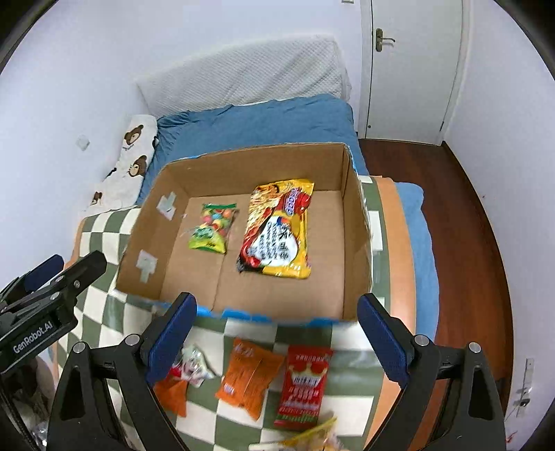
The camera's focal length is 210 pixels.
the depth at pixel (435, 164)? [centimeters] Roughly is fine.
roughly 140 centimeters
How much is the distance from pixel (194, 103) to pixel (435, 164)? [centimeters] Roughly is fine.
roughly 205 centimeters
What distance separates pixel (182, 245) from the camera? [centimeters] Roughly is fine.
roughly 38 centimeters
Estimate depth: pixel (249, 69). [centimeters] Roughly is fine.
roughly 113 centimeters
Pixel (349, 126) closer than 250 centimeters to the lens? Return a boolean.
true
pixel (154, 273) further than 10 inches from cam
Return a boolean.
true
